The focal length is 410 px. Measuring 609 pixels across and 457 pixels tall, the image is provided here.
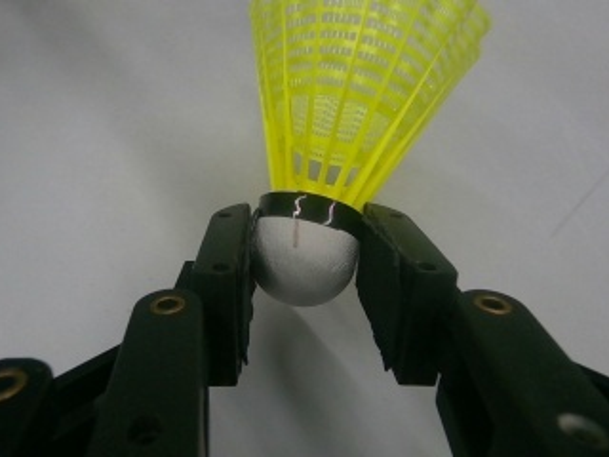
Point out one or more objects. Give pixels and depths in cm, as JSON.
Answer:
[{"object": "shuttlecock", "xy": [360, 90], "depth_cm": 9.3}]

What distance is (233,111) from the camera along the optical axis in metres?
0.173

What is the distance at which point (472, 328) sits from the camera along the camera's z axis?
6.5 cm

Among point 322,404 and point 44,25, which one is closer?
point 322,404

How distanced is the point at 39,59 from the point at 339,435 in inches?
7.69

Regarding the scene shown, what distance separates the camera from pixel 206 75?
7.21 inches

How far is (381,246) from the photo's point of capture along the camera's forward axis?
8.7cm

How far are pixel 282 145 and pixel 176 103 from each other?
98 mm

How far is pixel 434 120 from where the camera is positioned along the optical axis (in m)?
0.183

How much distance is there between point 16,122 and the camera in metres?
0.156

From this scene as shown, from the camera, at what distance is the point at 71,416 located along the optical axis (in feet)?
0.194

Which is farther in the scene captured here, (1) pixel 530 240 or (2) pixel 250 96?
(2) pixel 250 96

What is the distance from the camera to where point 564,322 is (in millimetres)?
138

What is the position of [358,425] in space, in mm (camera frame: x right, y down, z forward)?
(14, 53, 113)

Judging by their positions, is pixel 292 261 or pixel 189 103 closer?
pixel 292 261

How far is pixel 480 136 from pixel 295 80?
0.116m

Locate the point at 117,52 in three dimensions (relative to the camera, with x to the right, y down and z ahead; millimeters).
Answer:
(-87, -82, 185)

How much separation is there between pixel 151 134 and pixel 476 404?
14.5cm
